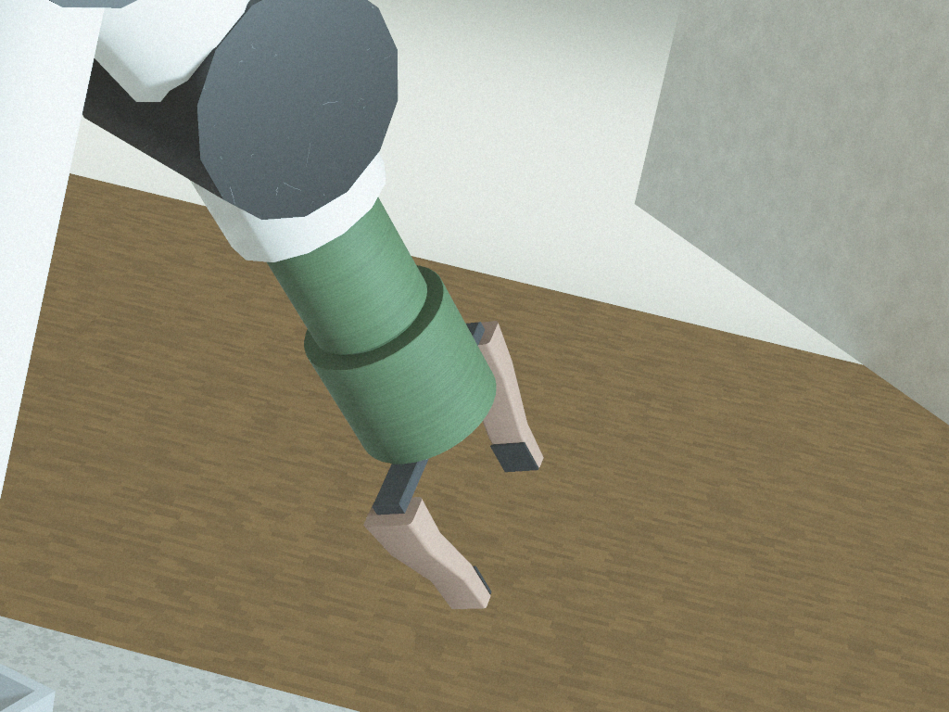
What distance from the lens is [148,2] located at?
0.62 metres

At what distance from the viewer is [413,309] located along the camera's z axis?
772mm

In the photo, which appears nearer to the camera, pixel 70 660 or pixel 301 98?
pixel 301 98

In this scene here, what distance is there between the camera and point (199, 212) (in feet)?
17.86

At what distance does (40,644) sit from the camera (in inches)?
53.30

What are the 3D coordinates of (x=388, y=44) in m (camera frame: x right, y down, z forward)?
(-0.032, -0.116, 0.701)

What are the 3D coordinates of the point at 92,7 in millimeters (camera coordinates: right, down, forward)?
(-119, -109, 586)

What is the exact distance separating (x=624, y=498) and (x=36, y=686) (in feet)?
9.97

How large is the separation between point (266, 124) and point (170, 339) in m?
3.87

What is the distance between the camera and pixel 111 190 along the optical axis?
5.48 m

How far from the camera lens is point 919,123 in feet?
16.82

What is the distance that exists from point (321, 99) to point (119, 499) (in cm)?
307.1

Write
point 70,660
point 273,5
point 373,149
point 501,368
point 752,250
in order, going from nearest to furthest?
point 273,5 < point 373,149 < point 501,368 < point 70,660 < point 752,250

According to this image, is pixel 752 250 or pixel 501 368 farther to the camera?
pixel 752 250

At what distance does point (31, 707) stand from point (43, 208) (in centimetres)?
62.3

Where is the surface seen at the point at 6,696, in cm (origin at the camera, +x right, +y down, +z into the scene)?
(-29.3, 21.3, 117.6)

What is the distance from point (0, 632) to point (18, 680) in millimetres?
198

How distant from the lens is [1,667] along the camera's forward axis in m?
1.18

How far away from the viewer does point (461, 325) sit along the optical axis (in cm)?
79.3

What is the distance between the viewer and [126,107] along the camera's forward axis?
0.69 metres

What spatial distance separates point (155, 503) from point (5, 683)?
253.1 centimetres

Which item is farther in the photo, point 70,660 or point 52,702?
point 70,660

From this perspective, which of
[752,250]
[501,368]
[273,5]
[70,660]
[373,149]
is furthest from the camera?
[752,250]
